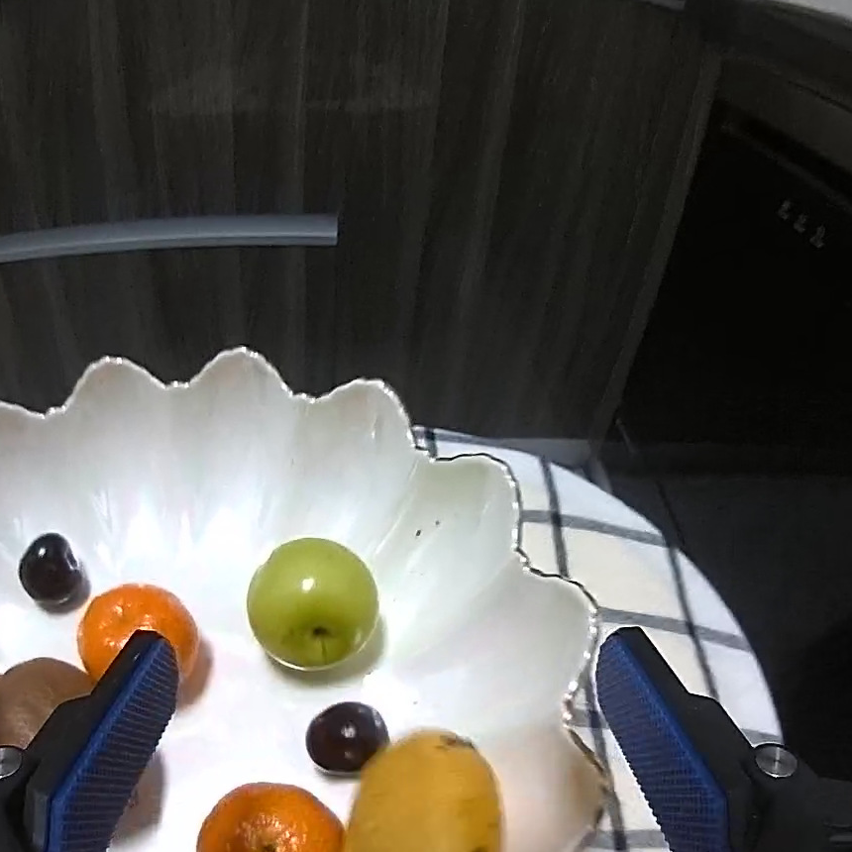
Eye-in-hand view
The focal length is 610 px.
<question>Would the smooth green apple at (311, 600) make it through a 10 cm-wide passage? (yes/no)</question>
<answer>Yes</answer>
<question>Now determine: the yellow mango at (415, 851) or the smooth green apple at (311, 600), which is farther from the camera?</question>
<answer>The smooth green apple is deeper.</answer>
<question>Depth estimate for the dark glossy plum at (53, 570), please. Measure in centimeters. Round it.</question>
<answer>Roughly 23 cm from the viewpoint.</answer>
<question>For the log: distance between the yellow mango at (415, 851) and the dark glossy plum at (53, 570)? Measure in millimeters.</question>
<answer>About 180 mm.</answer>
